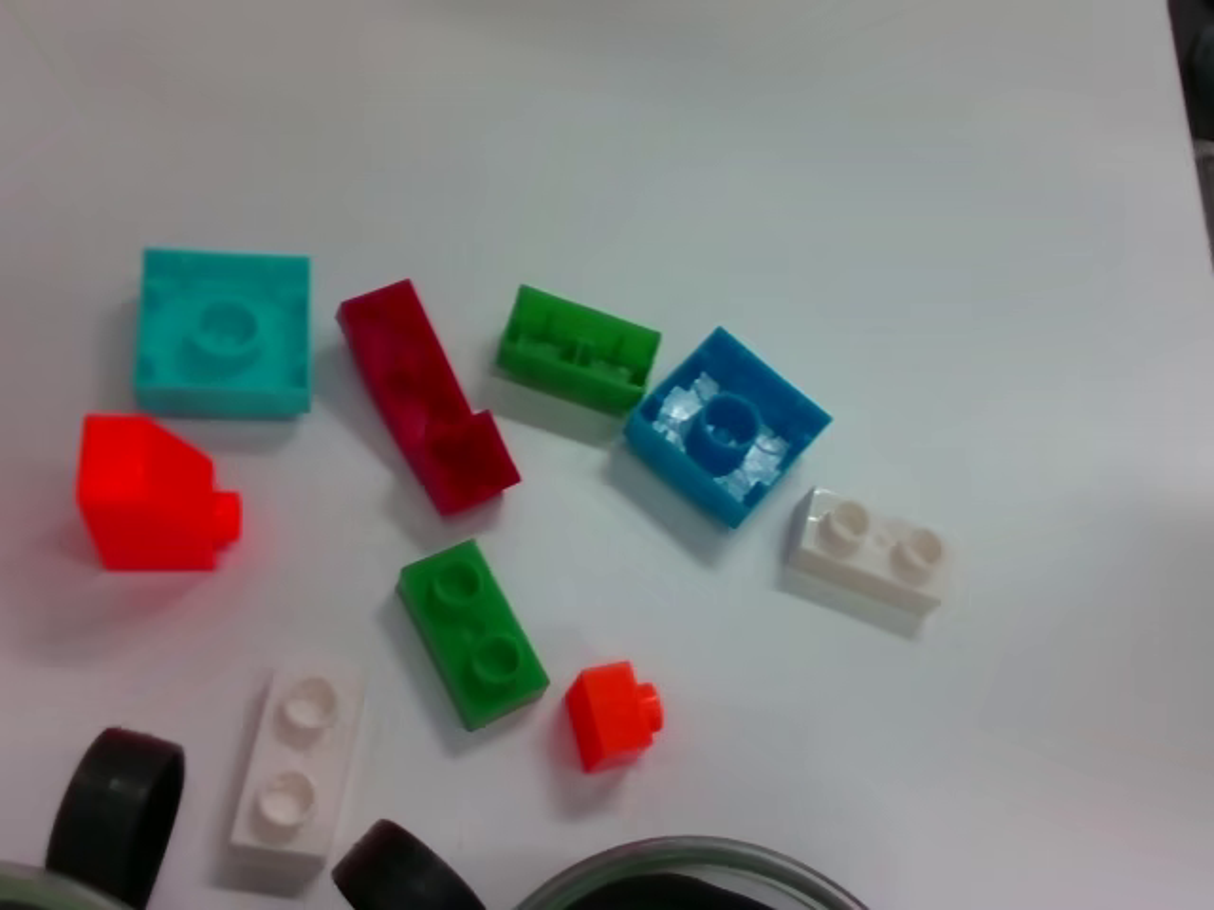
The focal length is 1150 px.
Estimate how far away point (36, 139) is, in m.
0.24
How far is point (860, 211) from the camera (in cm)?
28.4
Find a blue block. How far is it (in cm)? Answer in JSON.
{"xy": [723, 427], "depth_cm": 24.2}
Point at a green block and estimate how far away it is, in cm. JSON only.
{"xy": [490, 672], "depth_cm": 20.5}
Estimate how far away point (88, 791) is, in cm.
15.8
